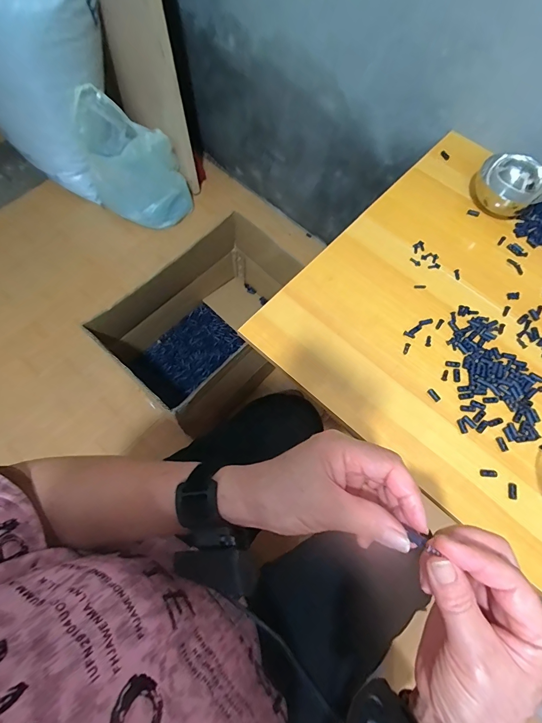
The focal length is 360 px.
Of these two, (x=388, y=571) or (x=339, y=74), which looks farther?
(x=339, y=74)

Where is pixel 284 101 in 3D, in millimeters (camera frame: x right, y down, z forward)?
(33, -612, 840)

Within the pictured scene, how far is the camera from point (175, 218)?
115.2cm

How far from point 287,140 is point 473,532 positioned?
0.978 meters

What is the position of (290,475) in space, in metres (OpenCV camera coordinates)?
(0.013, 0.080, 0.251)

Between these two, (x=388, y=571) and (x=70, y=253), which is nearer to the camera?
(x=388, y=571)

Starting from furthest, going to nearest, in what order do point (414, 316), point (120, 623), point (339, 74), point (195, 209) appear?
1. point (195, 209)
2. point (339, 74)
3. point (414, 316)
4. point (120, 623)

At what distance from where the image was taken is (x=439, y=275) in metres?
0.554

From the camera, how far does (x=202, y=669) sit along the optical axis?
275 mm

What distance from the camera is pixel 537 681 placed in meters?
0.207

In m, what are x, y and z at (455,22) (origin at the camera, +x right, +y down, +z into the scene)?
(0.283, -0.519, 0.547)

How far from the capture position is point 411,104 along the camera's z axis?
681 mm

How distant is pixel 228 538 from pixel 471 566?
0.545 ft

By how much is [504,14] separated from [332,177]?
47.3 cm

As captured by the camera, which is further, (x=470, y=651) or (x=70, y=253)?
(x=70, y=253)

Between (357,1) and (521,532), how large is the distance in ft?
2.880

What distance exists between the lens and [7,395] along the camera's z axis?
1.041 metres

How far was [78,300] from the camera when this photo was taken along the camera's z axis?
3.592ft

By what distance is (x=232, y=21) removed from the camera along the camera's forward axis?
81.8cm

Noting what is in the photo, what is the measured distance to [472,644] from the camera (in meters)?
0.214

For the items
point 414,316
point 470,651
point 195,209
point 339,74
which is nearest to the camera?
point 470,651

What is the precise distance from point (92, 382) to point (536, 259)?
3.480 feet

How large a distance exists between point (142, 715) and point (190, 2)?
124.5 centimetres
